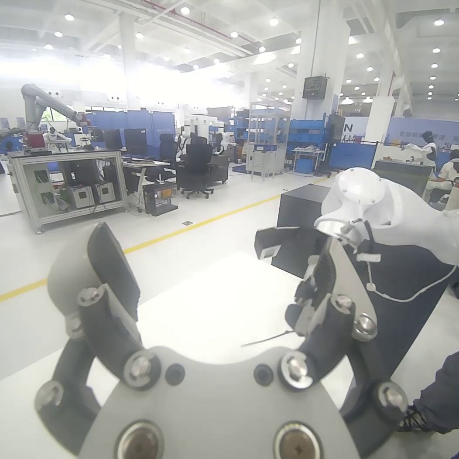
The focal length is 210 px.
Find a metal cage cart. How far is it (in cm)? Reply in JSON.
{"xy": [268, 128], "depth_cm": 565.9}
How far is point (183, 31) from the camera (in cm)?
526.0
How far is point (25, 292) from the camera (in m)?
1.66
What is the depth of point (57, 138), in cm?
314.1
